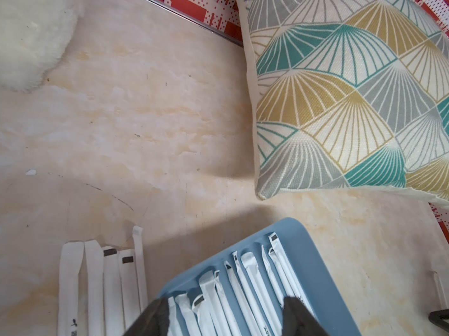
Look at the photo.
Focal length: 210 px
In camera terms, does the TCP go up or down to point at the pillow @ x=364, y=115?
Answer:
Up.
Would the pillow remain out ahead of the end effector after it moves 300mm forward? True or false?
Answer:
False.
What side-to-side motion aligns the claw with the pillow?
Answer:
142mm right.
